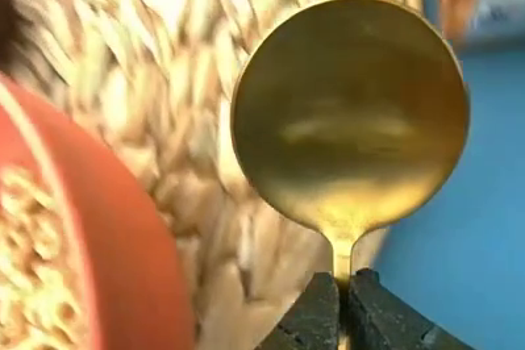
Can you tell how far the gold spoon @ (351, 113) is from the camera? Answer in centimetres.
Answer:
Roughly 10.4 centimetres from the viewpoint.
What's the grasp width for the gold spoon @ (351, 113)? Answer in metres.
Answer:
I'd say 0.056 metres.
